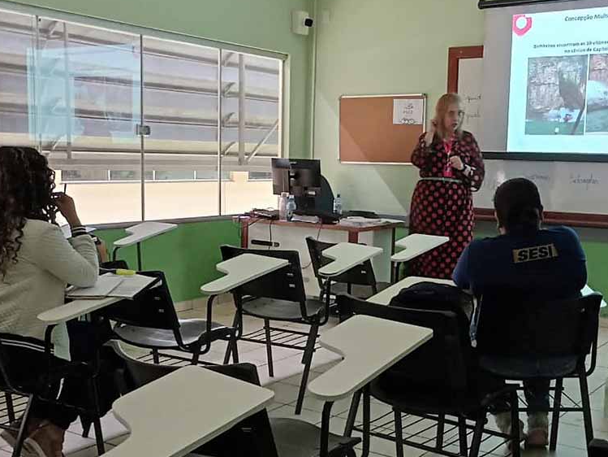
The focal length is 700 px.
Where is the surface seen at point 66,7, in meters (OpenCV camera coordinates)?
(-1.53, -1.43, 4.68)

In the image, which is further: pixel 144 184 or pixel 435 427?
pixel 144 184

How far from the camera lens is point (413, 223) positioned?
506cm

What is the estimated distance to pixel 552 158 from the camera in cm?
501

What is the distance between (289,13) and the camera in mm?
6211

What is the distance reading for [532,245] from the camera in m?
2.46

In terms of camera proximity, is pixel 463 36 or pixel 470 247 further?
pixel 463 36

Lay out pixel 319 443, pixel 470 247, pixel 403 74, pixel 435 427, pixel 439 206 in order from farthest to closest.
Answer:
pixel 403 74, pixel 439 206, pixel 435 427, pixel 470 247, pixel 319 443

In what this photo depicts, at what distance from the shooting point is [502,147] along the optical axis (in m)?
5.26

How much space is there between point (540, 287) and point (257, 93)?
4.15 metres

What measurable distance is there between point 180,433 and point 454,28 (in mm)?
4891

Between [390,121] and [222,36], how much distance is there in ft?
5.06

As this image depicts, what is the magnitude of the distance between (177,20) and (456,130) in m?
2.26

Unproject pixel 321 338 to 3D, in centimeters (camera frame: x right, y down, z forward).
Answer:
(4, 28, 180)

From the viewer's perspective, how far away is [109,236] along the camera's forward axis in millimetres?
4976

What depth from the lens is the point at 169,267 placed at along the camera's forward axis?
5458mm

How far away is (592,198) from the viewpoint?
193 inches

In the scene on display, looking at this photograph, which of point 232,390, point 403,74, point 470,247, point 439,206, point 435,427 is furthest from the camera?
point 403,74

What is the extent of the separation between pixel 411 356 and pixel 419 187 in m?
2.93

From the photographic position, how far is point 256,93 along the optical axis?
20.2 feet

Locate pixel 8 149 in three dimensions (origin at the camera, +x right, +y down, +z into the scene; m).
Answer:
(-1.03, -0.28, 2.55)

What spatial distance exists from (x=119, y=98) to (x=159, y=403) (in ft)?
13.4

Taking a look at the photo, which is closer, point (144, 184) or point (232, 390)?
point (232, 390)
